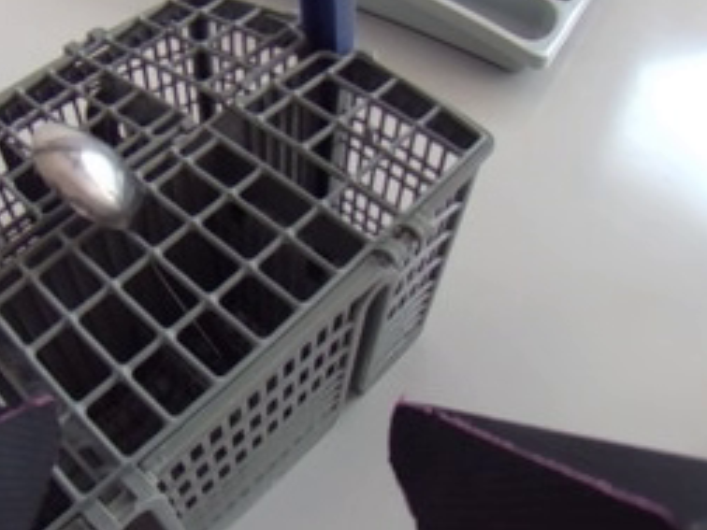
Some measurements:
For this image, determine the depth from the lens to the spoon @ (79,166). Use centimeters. 14.8 centimeters
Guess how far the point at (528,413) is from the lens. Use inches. 10.9 inches
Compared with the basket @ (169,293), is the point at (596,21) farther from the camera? yes
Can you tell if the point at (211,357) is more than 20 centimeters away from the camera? no
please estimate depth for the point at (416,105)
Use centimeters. 21.2 centimeters
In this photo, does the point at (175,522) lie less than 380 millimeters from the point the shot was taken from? yes
